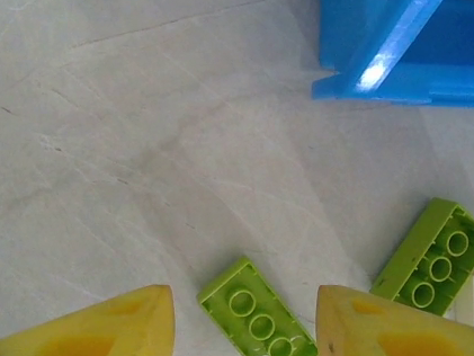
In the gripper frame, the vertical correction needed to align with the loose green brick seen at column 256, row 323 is 102 mm down.
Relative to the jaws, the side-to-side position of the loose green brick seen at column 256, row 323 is 7 mm right.
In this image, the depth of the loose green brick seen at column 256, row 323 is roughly 215 mm.
